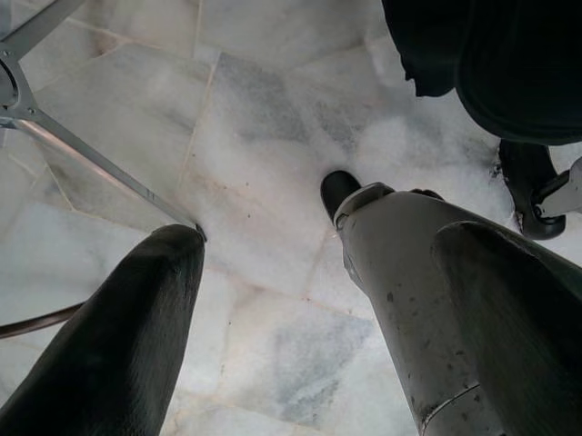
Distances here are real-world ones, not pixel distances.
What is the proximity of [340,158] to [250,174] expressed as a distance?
15.4 centimetres

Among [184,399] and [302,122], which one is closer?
[302,122]

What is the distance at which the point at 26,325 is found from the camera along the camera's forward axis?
1.908 ft

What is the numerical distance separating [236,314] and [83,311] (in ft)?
2.06

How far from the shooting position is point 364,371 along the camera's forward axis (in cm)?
66.9

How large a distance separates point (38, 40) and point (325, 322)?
569mm

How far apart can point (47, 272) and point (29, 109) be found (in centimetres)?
42.8

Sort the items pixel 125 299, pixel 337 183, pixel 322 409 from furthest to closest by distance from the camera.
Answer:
pixel 322 409 > pixel 337 183 > pixel 125 299

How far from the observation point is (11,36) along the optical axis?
362 millimetres

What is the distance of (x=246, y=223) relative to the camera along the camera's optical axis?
0.64 meters

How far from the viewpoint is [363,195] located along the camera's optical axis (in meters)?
0.40

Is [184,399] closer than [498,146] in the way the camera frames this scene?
No

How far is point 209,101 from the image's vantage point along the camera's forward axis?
2.003 feet

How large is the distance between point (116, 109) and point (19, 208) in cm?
25.7

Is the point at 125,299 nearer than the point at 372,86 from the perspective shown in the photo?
Yes

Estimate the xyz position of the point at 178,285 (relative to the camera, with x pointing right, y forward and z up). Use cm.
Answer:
(-2.6, 8.0, -1.5)

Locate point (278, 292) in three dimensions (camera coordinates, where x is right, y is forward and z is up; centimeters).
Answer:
(-3.1, 65.4, -13.3)

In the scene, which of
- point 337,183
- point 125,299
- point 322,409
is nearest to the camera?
point 125,299

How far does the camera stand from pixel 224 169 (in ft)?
2.06

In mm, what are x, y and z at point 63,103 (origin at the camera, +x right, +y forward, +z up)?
(-399, 622, 196)

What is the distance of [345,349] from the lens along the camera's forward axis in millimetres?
664

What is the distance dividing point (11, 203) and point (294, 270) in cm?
52.1

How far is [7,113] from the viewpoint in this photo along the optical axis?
0.33 m
